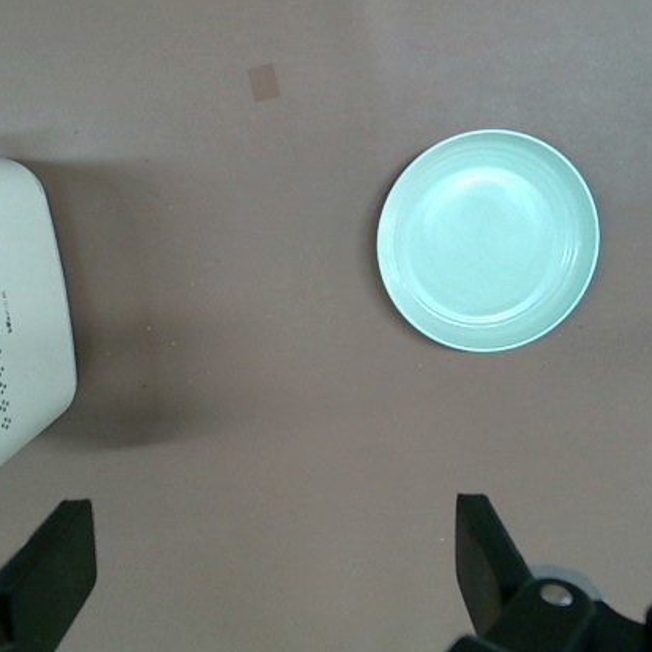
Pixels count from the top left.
Quick check: is the mint-green plate at (490,229) more than 100 mm wide? True or false?
Answer: true
Does the mint-green plate at (490,229) have to move left or right to be centred horizontally in the picture?
Answer: left
